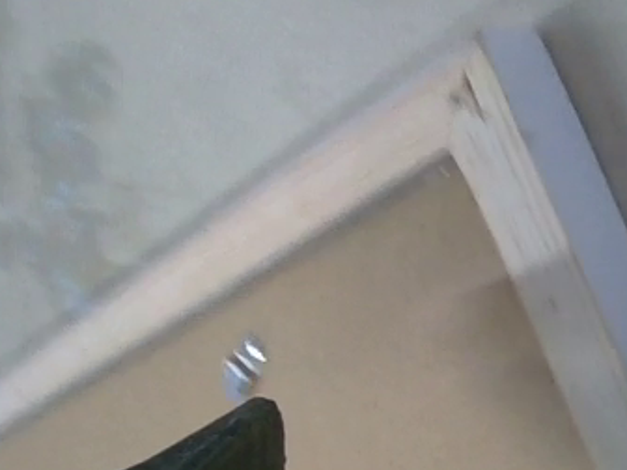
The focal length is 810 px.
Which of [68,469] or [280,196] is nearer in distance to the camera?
[280,196]

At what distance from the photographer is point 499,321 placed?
0.537 feet

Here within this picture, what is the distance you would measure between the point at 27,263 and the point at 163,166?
9.6cm

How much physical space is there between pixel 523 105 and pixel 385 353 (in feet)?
0.235

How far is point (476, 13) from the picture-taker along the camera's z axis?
0.524 feet

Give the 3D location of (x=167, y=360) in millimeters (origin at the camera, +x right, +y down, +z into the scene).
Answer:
(-42, 38, 254)

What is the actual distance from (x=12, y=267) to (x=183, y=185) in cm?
11.3

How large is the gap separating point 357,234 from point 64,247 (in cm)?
13.8

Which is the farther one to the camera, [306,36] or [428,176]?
[306,36]

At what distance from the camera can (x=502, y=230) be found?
14.6 centimetres

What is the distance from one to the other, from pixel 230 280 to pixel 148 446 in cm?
8.5

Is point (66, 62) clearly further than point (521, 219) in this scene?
Yes

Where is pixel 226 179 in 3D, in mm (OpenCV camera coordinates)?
(-21, -14, 225)

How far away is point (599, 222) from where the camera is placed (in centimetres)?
14.0

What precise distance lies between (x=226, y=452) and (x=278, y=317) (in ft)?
0.305

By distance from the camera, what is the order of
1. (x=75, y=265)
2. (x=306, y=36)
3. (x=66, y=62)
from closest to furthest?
1. (x=306, y=36)
2. (x=66, y=62)
3. (x=75, y=265)

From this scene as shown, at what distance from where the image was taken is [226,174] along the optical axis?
0.736 feet

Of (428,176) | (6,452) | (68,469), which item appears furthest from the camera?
(6,452)

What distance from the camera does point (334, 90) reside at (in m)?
0.190

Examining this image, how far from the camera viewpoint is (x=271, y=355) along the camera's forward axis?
21.8cm

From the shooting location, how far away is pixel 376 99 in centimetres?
18.2

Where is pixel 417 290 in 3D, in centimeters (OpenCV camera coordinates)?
(2.3, 1.2, 17.8)

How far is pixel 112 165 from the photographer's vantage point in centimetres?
26.1
